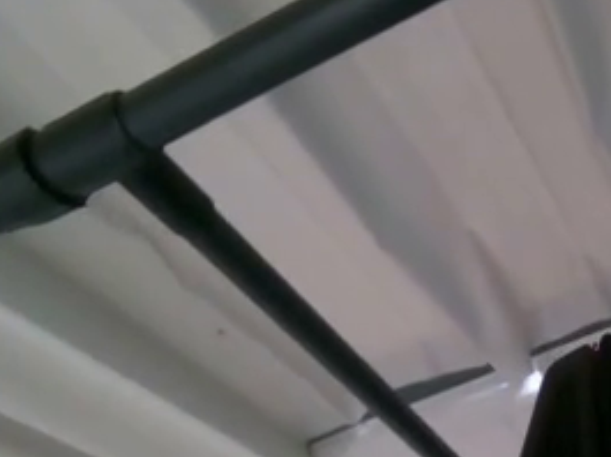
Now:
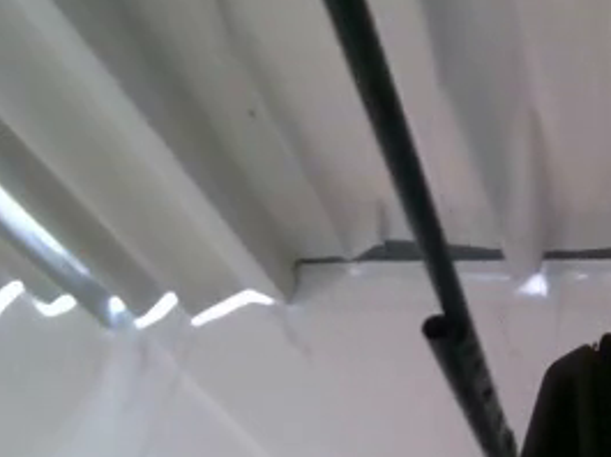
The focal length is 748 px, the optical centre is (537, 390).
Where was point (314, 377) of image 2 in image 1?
out of view
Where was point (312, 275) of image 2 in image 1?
[324, 450]
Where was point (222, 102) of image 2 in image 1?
[190, 331]
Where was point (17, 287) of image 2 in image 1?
out of view
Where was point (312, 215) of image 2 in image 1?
[306, 397]
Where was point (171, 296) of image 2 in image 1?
out of view
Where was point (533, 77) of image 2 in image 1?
[459, 203]
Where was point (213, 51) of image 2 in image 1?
[167, 291]
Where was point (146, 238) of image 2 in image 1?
out of view
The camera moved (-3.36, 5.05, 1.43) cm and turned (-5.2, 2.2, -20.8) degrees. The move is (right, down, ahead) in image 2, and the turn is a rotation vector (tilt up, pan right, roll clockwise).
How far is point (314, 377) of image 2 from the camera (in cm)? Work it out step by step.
Match in image 1: out of view, so can't triangulate
Estimated depth: about 150.8 cm
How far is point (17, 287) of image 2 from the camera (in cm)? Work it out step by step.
Match in image 1: out of view, so can't triangulate
Estimated depth: about 170.8 cm
